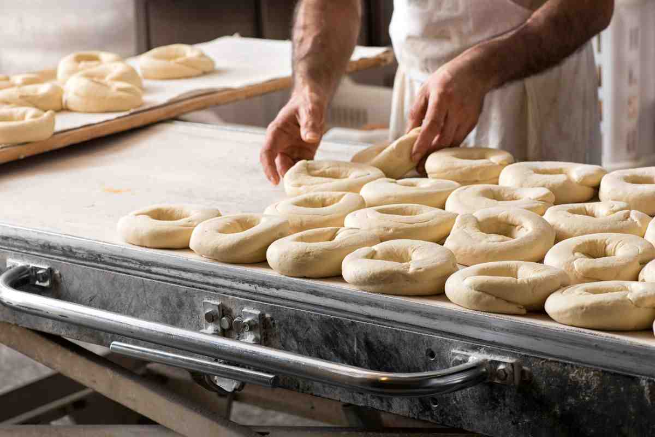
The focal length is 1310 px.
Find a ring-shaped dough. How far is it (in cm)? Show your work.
Pixel: (504, 287)
Edges: (445, 289), (567, 282)
Apparent size = √((567 - 445)² + (289 - 282)²) = 122 px
Actual size ≈ 15.5 cm
Distance = focal length · actual size / apparent size = 1310 · 15.5 / 122 = 166.4 cm
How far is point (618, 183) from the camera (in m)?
1.99
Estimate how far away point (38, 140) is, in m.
2.46
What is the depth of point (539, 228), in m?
1.82
